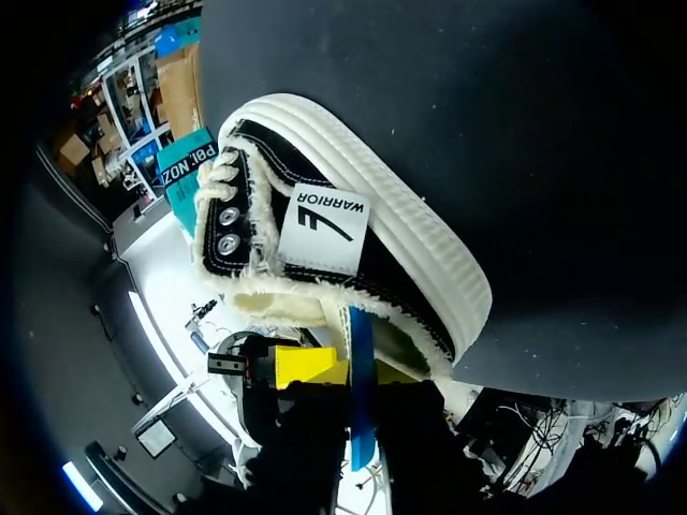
> Tell me the distance from the camera to the surface at x=422, y=201.
4.2 inches
> Tell me the depth offset from the surface at x=521, y=117 to the surface at x=222, y=220.
1.9 inches
> Of the surface at x=215, y=267 and the surface at x=383, y=173, which sits deeper in the scene?
The surface at x=383, y=173
